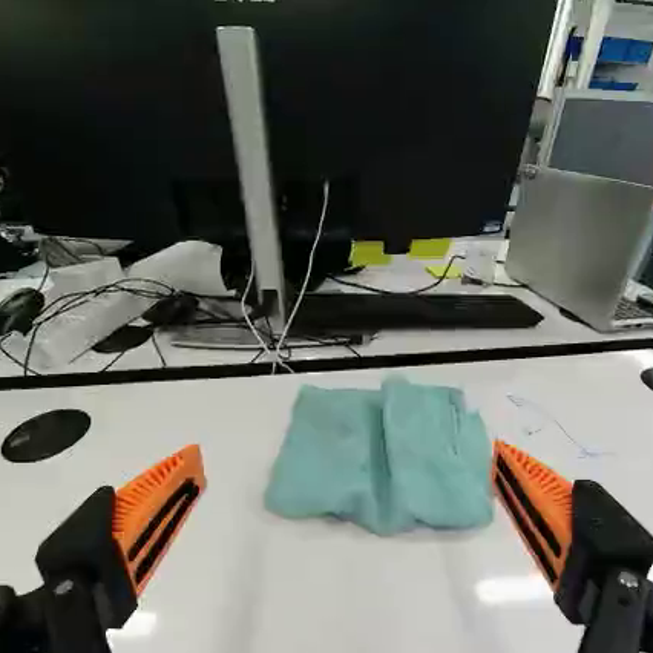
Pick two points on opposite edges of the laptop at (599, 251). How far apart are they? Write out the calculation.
Actual size ≈ 23.1 cm
Endpoints: (587, 324), (612, 179)
Size in the image = sqrt((612 - 587)^2 + (324 - 179)^2) = 147 px
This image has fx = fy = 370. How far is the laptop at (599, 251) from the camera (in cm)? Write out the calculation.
Depth = focal length * actual size / size in the image = 370 * 23.1 / 147 = 58.1 cm
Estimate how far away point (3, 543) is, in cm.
29.4
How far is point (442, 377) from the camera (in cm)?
53.4
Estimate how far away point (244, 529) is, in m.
0.320
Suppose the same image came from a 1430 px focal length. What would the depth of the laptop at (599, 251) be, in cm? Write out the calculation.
Depth = focal length * actual size / size in the image = 1430 * 23.1 / 147 = 224.7 cm
